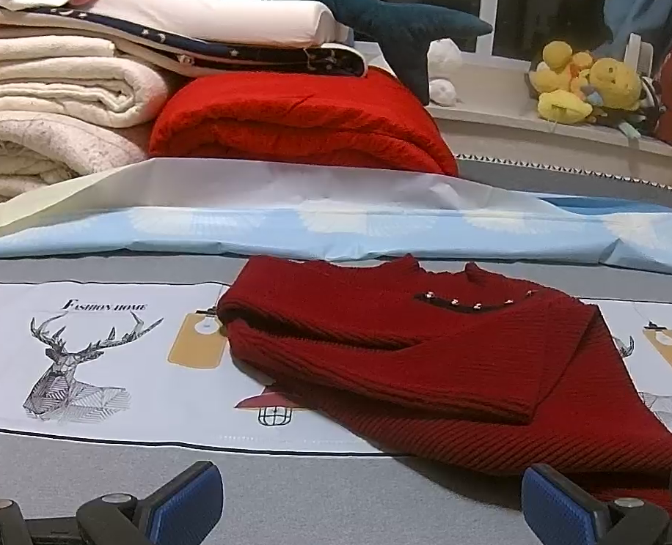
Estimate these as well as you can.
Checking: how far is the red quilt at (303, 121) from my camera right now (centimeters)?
93.7 cm
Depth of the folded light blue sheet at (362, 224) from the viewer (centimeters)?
94.2 cm
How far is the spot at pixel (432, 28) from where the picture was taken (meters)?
1.041 m
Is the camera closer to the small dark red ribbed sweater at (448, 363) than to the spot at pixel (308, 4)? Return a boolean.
true
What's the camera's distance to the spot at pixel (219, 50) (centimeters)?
100.4 cm
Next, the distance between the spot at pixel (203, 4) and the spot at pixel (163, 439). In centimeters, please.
87.3 cm
